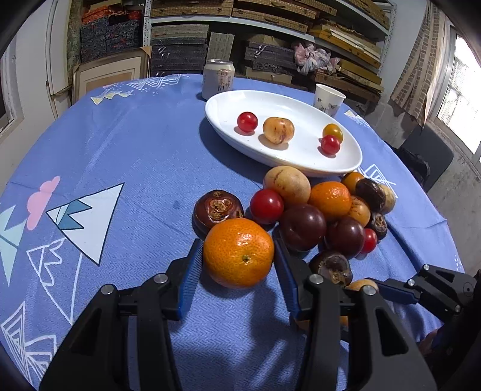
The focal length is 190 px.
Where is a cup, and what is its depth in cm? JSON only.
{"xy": [329, 99], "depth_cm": 31.6}
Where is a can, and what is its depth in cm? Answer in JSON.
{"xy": [218, 79], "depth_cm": 30.8}
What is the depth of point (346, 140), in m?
0.276
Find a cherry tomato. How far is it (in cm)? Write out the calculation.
Pixel: (247, 122)
Edge pixels: (237, 117), (256, 128)
Apparent span = √((256 − 237)² + (128 − 117)²) = 22 px
Real span ≈ 3.0 cm
Depth = focal length × real span / apparent span = 190 × 3.0 / 22 = 25.9 cm
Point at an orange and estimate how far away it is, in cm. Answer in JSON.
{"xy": [239, 253], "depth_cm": 9.9}
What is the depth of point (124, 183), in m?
0.172
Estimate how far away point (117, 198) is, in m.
0.159
